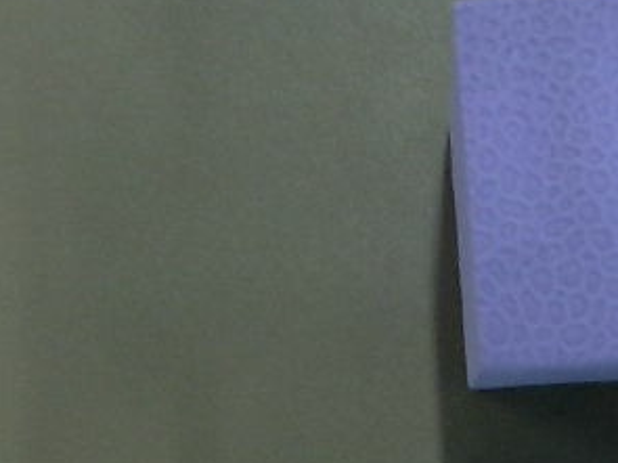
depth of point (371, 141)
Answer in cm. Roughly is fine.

21 cm

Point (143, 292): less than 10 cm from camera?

no

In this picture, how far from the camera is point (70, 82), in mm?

224 mm

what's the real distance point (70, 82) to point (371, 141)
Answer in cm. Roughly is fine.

7 cm

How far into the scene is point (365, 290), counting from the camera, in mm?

208 mm

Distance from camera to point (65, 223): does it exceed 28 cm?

no

